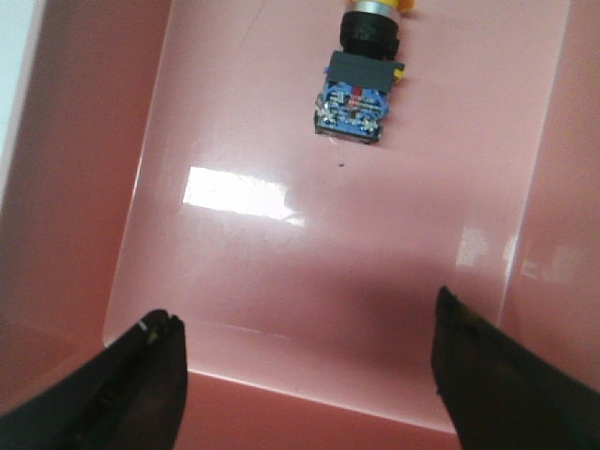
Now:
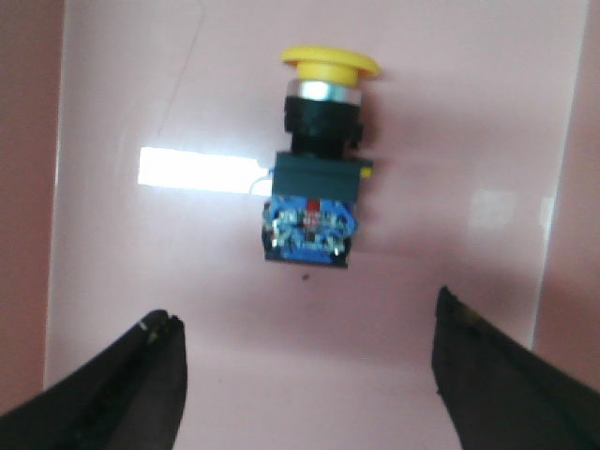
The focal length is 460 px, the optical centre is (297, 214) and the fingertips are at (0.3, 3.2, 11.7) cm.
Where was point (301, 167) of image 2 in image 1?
[352, 61]
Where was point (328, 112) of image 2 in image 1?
[375, 22]
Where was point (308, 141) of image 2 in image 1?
[358, 45]
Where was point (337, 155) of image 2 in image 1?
[379, 59]
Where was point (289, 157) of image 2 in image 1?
[343, 53]
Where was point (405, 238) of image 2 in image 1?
[422, 141]
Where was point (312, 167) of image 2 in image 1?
[360, 62]
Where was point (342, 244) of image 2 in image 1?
[376, 123]
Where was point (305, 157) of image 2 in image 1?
[355, 55]
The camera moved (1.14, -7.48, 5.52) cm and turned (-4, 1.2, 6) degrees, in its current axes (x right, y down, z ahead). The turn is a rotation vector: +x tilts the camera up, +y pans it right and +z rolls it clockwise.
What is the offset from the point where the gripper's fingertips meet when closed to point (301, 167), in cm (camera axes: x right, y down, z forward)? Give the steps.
In image 1: (352, 61)
Lens distortion: small
Without the rotation = (352, 61) rotated by (4, -1.2, -6) degrees = (325, 20)
Shift in y = 20 − 167 = -147 px
Pixels from centre = 20 − 214 = -194 px
Depth = (focal length × move down − pixels from centre × move ahead) ÷ shift = (460 × (-7.48) − (-194) × 5.52) ÷ (-147) = (-3440.8 − (-1070.88)) ÷ (-147) = -2369.92 ÷ (-147) = 16.1 cm
Right of the camera = (x − centre x) × depth ÷ focal length = (301 − 297) × 16.1 ÷ 460 = 0.1 cm
Down from the camera = (y − centre y) × depth ÷ focal length = (167 − 214) × 16.1 ÷ 460 = -1.6 cm
From the fingertips = (right, down, depth) − fingertips = (0.1, -1.6, 16.1) − (0.3, 3.2, 11.7) = (-0.2, -4.8, 4.4) cm
Would the fingertips close on that exact spot? no
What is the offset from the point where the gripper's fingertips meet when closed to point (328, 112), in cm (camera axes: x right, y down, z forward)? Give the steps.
In image 1: (375, 22)
Lens distortion: small
Without the rotation = (375, 22) rotated by (4, -1.2, -6) degrees = (345, -23)
Shift in y = -23 − 112 = -135 px
Pixels from centre = -23 − 214 = -237 px
Depth = (focal length × move down − pixels from centre × move ahead) ÷ shift = (460 × (-7.48) − (-237) × 5.52) ÷ (-135) = (-3440.8 − (-1308.24)) ÷ (-135) = -2132.56 ÷ (-135) = 15.8 cm
Right of the camera = (x − centre x) × depth ÷ focal length = (328 − 297) × 15.8 ÷ 460 = 1.1 cm
Down from the camera = (y − centre y) × depth ÷ focal length = (112 − 214) × 15.8 ÷ 460 = -3.5 cm
From the fingertips = (right, down, depth) − fingertips = (1.1, -3.5, 15.8) − (0.3, 3.2, 11.7) = (0.8, -6.7, 4.1) cm
Would the fingertips close on that exact spot? no
